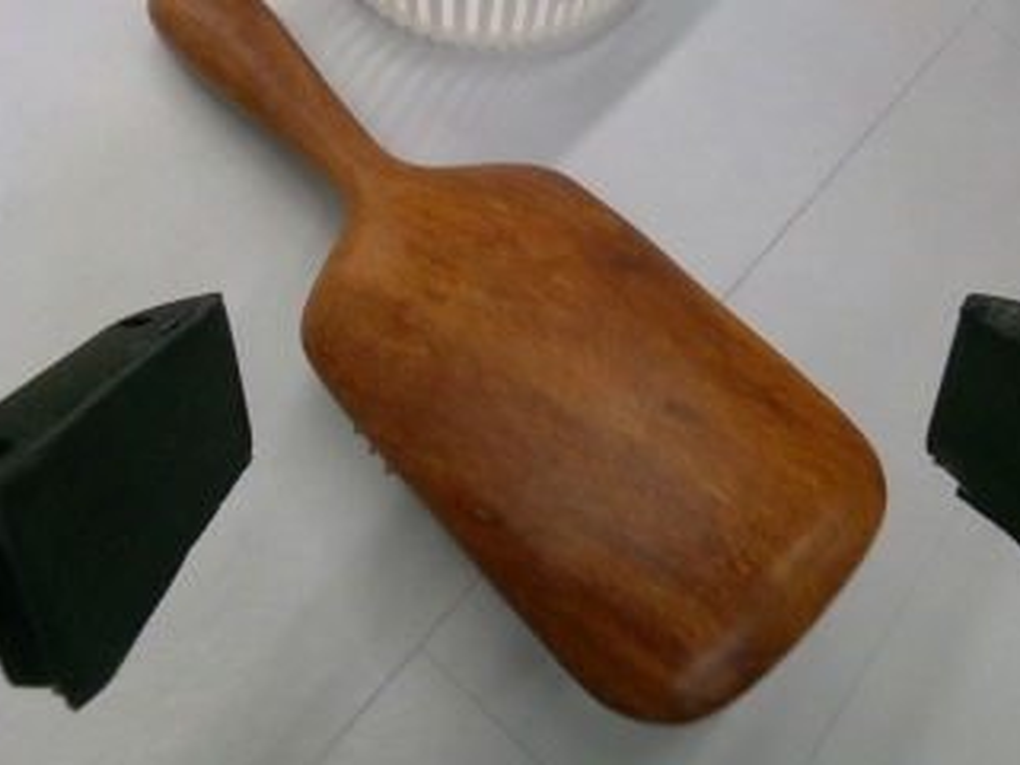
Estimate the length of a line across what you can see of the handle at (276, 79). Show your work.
True size ≈ 2.1 cm
Opposite edges: (247, 109), (301, 55)
Size in pixels = √((301 − 247)² + (109 − 55)²) = 76 px
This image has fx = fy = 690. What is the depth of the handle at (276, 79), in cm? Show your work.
Distance from the camera = focal length × true size ÷ size in pixels = 690 × 2.1 ÷ 76 = 19.1 cm
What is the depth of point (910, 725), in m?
0.180
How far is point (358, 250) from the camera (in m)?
0.156
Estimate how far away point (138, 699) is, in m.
0.153
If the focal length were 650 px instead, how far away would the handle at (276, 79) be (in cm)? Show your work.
Distance from the camera = focal length × true size ÷ size in pixels = 650 × 2.1 ÷ 76 = 18.0 cm
